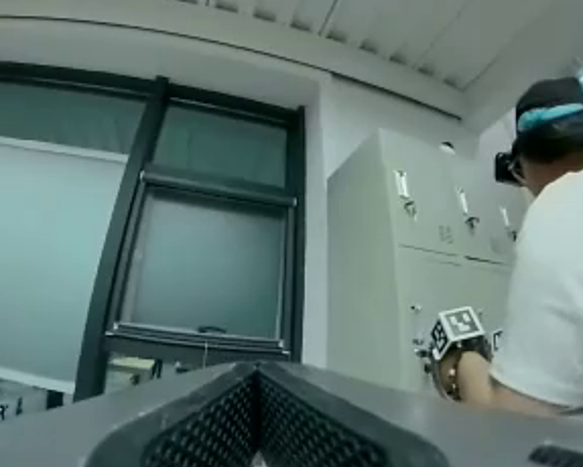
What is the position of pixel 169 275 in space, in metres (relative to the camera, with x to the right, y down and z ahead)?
(-0.583, 0.206, 1.396)

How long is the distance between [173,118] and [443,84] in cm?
198.3

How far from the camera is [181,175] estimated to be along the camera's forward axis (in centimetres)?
148.0

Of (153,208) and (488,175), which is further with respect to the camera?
(153,208)

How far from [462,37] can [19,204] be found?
9.254ft

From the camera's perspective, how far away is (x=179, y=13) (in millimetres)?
1469

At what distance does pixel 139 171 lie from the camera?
4.577 feet

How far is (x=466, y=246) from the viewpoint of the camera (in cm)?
100.6

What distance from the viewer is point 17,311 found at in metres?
1.055

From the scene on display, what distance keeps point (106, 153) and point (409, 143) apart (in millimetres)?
1495

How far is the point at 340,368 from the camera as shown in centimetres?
102.6

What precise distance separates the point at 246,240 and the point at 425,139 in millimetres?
1348

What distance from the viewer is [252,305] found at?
149.3 centimetres

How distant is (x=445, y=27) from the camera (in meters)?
1.658

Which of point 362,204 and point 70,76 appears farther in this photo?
point 70,76

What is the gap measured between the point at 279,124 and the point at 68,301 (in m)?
1.656

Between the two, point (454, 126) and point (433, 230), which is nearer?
point (433, 230)

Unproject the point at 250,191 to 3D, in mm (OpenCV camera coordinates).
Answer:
(-211, -219, 1585)

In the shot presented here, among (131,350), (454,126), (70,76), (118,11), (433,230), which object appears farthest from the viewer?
(454,126)

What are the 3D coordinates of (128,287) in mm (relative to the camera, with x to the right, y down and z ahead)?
(-750, 259, 1297)

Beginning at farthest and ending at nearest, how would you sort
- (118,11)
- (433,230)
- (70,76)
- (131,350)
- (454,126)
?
(454,126) → (70,76) → (118,11) → (131,350) → (433,230)

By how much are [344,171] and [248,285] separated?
72.5 centimetres

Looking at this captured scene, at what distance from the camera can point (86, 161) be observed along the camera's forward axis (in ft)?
4.599
